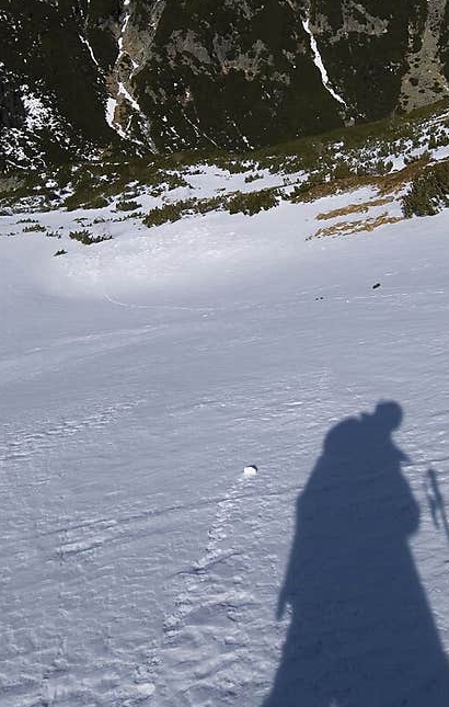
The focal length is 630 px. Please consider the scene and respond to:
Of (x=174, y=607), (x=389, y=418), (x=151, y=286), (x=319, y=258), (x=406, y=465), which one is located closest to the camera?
(x=174, y=607)

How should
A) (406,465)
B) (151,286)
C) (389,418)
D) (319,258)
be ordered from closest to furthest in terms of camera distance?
(406,465), (389,418), (319,258), (151,286)

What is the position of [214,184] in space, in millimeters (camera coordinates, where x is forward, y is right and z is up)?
(44218, -729, 12324)

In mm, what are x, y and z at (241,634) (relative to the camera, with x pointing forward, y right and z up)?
(3306, 113, -1234)

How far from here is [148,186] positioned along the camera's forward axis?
48605mm

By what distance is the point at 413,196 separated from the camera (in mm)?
16727

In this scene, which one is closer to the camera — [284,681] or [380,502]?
[284,681]

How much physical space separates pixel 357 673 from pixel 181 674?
0.76 meters

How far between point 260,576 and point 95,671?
89 cm

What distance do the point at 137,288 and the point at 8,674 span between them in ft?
52.0

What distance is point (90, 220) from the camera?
36.6 metres

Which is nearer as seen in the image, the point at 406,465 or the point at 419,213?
the point at 406,465

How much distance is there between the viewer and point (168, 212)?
2820 cm

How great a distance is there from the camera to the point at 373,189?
22235mm

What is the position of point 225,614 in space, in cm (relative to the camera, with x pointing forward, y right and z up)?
(347, 4, -120)

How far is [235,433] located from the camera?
568 cm

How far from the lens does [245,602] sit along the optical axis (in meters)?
3.52

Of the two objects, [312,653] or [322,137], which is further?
[322,137]

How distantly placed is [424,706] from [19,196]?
74609 millimetres

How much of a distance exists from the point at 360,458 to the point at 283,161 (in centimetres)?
4384

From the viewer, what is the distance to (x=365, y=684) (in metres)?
2.87

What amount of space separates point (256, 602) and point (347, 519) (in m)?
0.82

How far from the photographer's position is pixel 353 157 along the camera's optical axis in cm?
3681
